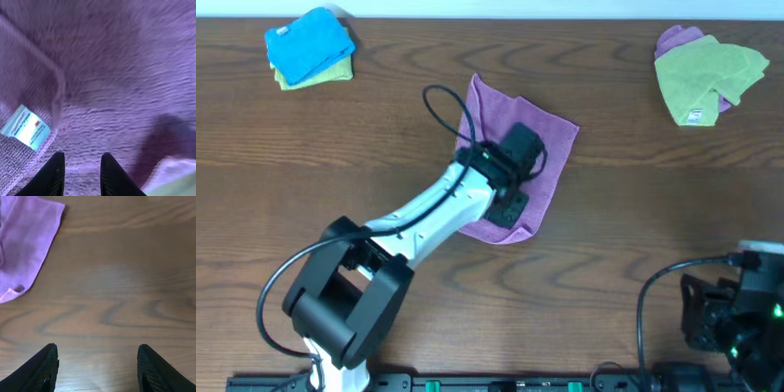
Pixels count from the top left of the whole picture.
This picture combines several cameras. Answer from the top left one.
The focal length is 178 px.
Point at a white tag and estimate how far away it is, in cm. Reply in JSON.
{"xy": [26, 126], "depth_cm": 12.7}
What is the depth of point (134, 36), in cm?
11.3
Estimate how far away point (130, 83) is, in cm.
12.1
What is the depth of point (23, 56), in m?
0.118
